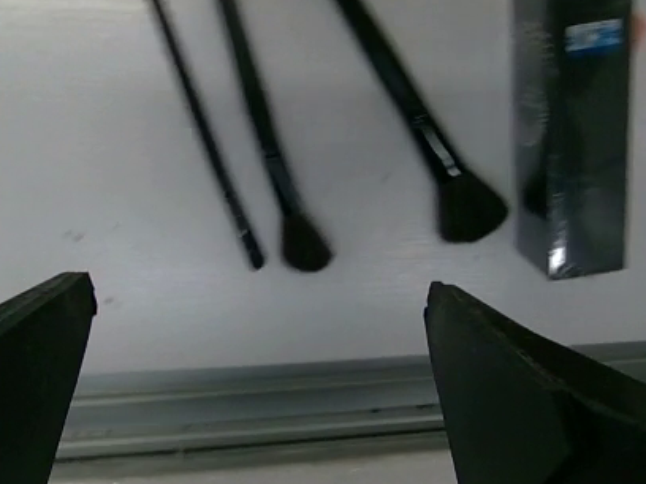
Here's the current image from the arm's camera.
How far is the brush at (472, 209) beyond where the jaws currently end, along the gripper axis? I need it in cm.
13.3
From the wrist camera view, is the dark grey box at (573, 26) on the gripper's left side? Return a boolean.
False
I need to center on the brush at (472, 209). Shift left or right?
right
Along the gripper's pointing direction, would the dark grey box lie beyond a 6cm advance? Return a boolean.
True
